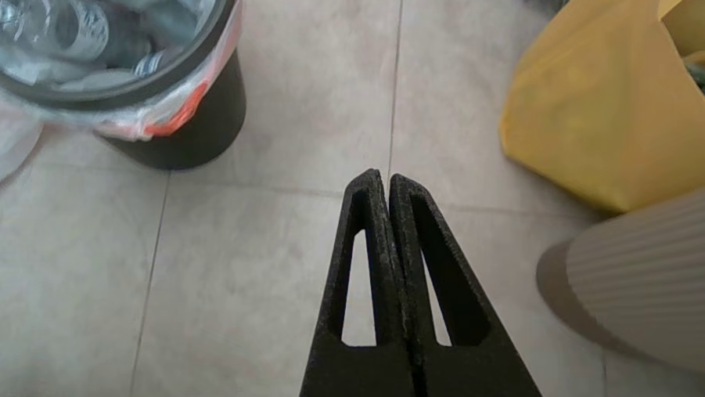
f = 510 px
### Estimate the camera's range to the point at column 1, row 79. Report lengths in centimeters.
Approx. 42.6 cm.

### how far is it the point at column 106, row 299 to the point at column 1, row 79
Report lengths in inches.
Approx. 12.6 in.

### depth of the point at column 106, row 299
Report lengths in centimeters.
Approx. 64.2 cm.

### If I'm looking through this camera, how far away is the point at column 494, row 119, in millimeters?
Approx. 739 mm.

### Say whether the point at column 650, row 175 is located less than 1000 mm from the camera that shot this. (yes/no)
Yes.

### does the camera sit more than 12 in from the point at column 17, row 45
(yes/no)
Yes.

